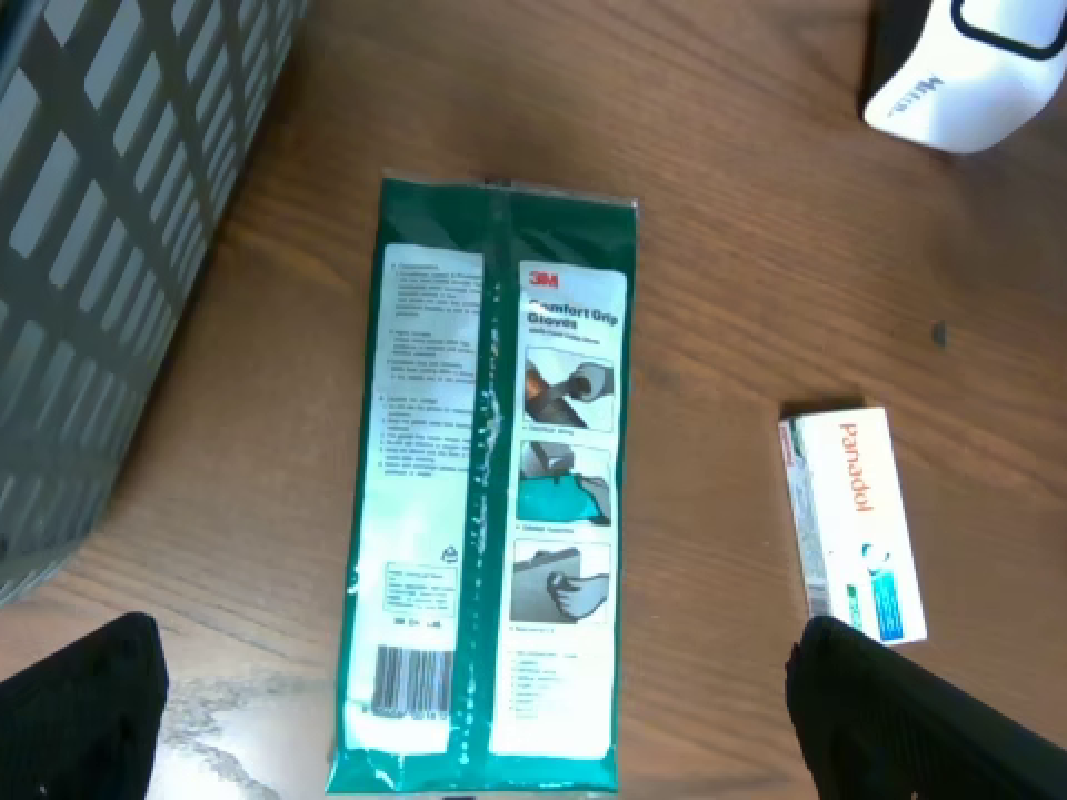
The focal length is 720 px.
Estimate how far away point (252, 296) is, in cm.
36.1
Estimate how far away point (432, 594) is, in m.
0.337
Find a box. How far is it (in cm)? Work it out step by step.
Position in the image: (850, 514)
Opposite edges: (798, 538), (906, 520)
Size in the image = sqrt((906 - 798)^2 + (538 - 520)^2) = 109 px
True size: about 5.5 cm
Distance from the camera = focal length * true size / size in the image = 720 * 5.5 / 109 = 36.3 cm
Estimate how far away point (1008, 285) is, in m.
0.442
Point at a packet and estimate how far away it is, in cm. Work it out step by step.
Position in the image: (479, 656)
Opposite edges: (358, 485), (620, 494)
Size in the image = sqrt((620 - 358)^2 + (494 - 485)^2) = 262 px
True size: about 12.9 cm
Distance from the camera = focal length * true size / size in the image = 720 * 12.9 / 262 = 35.5 cm
